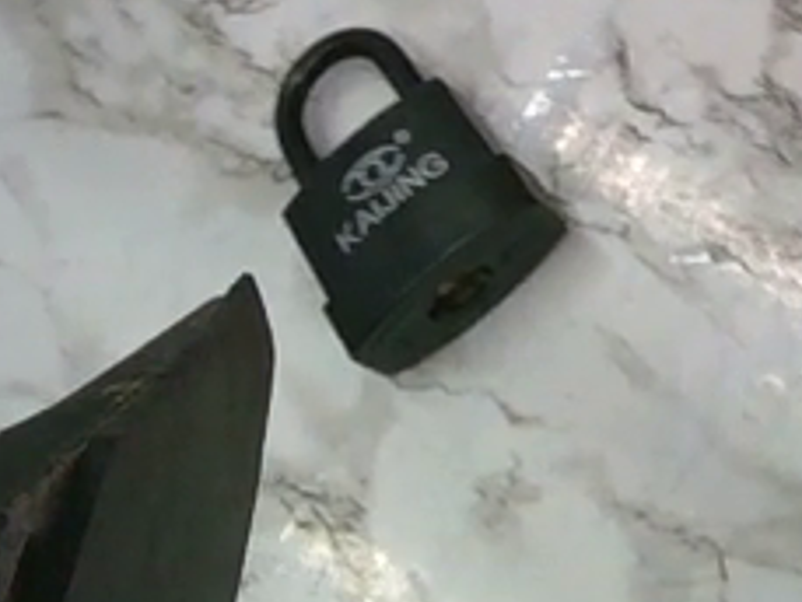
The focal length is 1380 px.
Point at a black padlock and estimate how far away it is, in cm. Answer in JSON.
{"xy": [422, 229], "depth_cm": 30.9}
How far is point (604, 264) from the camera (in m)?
0.32
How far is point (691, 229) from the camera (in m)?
0.32
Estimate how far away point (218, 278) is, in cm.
36.3
